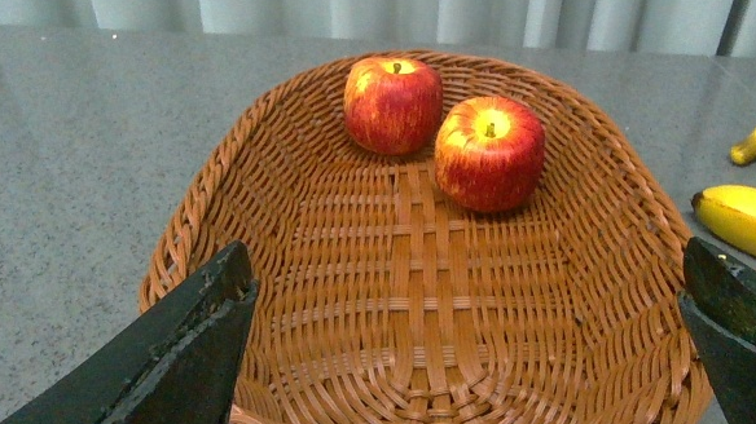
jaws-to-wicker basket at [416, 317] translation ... 0.2 inches to the left / 5.6 inches down / 4.1 inches forward
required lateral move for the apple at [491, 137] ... right
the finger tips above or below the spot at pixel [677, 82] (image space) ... below
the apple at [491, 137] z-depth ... 11.8 inches
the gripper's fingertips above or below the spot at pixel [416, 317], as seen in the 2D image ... above
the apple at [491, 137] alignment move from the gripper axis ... 1.5 inches to the right / 3.2 inches down
